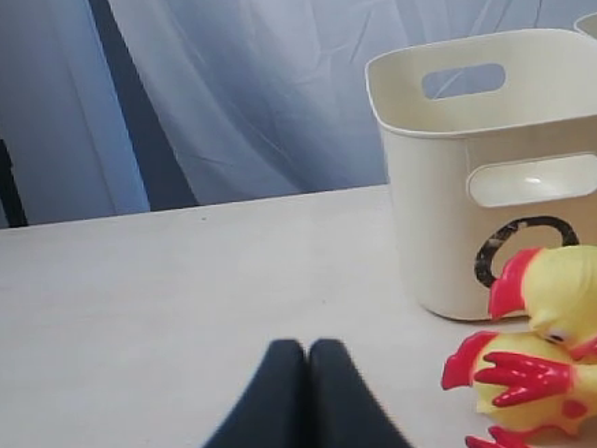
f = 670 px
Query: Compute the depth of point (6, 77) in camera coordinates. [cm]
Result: Looks like 98.4 centimeters.
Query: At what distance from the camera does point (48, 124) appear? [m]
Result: 1.019 meters, roughly.
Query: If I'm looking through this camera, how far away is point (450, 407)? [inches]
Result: About 15.7 inches.
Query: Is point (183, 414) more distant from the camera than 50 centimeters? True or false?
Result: False
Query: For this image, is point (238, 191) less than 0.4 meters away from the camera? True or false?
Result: False
